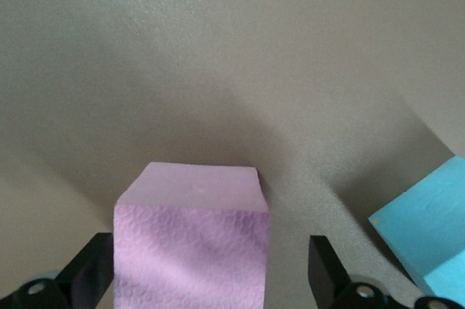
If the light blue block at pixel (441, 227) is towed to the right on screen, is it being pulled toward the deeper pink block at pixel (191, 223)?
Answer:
no
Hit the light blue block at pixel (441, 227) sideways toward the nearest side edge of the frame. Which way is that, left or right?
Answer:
right
